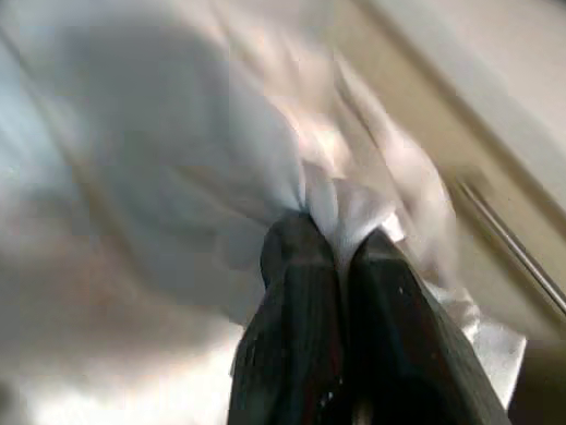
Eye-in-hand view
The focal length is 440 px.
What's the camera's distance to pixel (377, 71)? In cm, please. 44.3 cm
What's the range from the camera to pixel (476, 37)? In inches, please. 14.1 in
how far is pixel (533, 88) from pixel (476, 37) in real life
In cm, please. 6.3 cm
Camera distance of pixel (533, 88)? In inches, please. 13.6 in
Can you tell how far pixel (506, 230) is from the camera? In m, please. 0.381 m
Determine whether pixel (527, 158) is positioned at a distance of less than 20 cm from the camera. no
